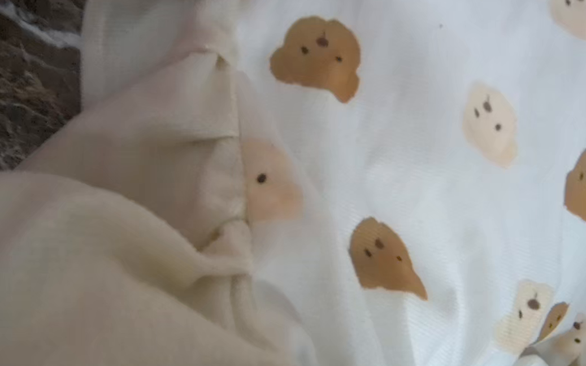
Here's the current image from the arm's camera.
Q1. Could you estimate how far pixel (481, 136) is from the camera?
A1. 0.169 meters

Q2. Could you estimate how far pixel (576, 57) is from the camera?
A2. 0.202 meters

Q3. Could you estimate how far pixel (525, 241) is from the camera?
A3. 0.184 meters

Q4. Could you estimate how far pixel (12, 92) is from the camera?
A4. 0.163 meters

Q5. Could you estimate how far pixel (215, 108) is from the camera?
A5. 0.119 meters

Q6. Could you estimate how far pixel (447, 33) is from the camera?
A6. 0.163 meters

